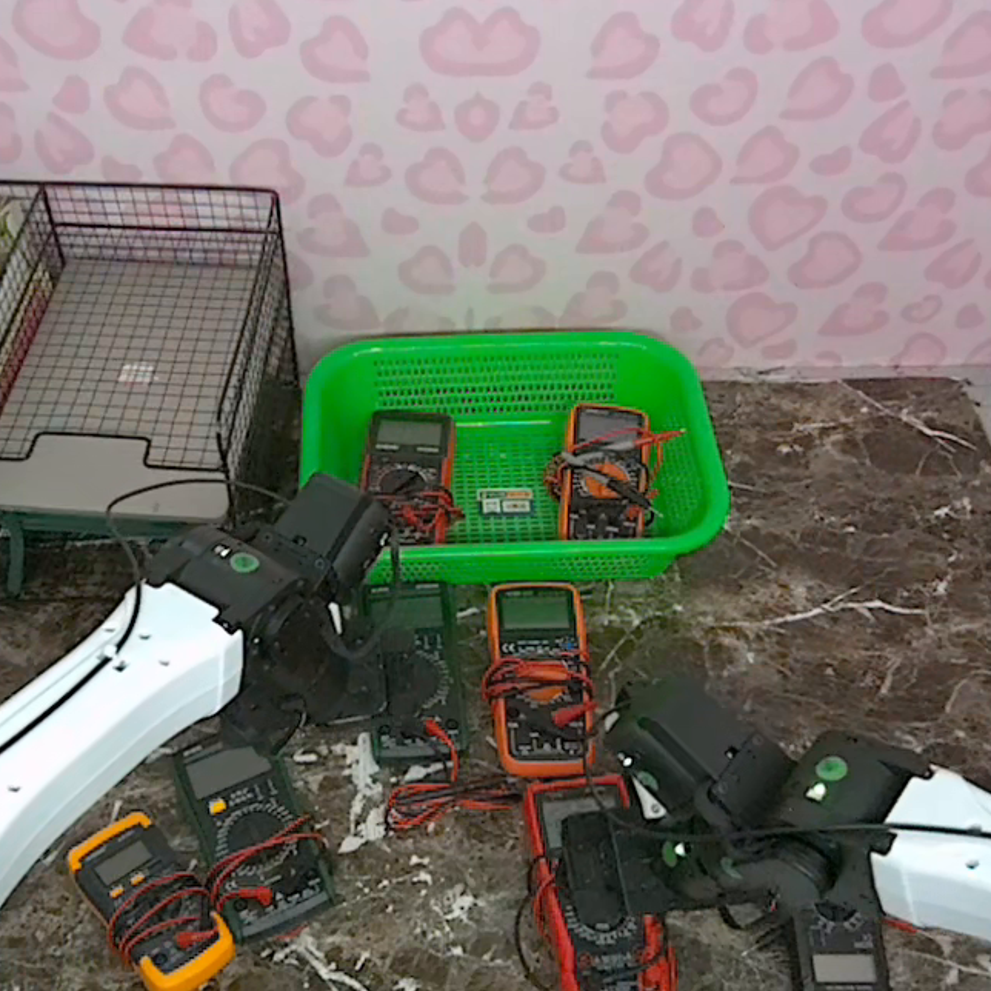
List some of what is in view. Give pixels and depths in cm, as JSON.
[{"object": "black wire mesh rack", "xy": [17, 356], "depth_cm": 103.7}, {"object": "yellow multimeter", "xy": [156, 914], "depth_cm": 82.6}, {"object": "dark green multimeter", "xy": [256, 811], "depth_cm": 89.3}]
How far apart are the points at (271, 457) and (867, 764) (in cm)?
60.8
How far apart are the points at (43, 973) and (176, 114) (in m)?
0.719
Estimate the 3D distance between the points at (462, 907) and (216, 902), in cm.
18.6
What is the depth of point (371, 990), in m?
0.840
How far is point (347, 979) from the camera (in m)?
0.849
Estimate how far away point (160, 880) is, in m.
0.854
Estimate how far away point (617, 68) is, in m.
1.001
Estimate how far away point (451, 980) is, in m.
0.847
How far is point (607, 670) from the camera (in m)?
1.008
